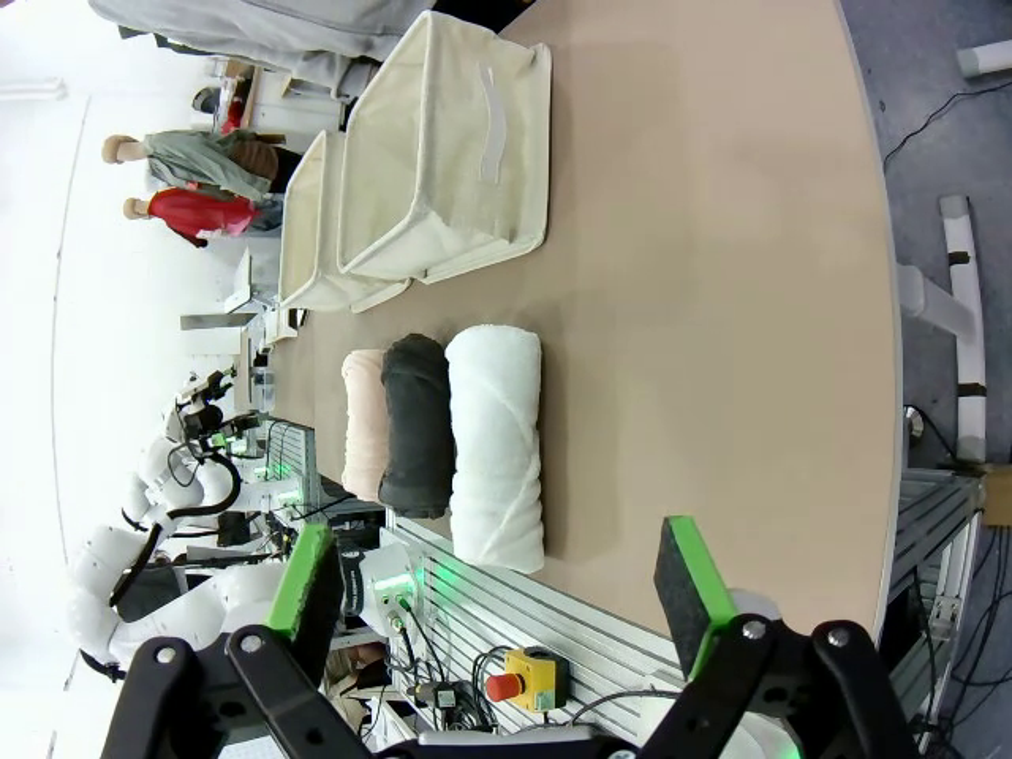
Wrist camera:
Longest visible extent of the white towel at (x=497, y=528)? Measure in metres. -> 0.206 metres
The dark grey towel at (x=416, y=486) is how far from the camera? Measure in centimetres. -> 62.7 centimetres
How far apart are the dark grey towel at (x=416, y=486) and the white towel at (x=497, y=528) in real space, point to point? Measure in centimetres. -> 18.6 centimetres
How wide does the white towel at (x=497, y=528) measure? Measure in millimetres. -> 69 millimetres
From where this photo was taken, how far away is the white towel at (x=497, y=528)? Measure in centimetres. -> 46.6 centimetres
